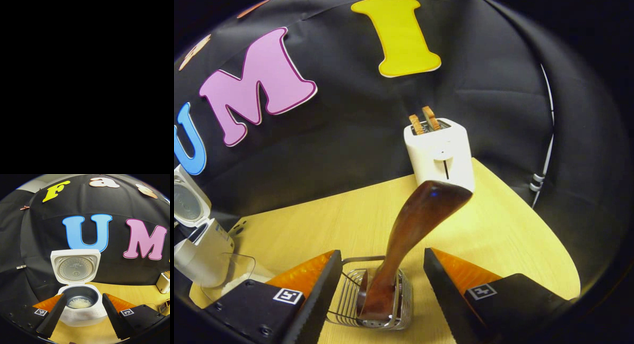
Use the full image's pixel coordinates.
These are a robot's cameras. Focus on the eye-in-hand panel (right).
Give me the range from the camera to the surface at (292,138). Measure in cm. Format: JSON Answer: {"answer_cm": 38.8}
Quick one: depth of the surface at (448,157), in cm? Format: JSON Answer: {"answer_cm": 29.5}
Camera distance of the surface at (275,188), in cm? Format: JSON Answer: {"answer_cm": 47.1}
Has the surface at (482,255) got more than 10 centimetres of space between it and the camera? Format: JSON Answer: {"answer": true}
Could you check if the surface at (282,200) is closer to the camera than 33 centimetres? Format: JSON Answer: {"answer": false}
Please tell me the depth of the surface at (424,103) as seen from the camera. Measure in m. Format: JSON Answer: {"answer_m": 0.433}
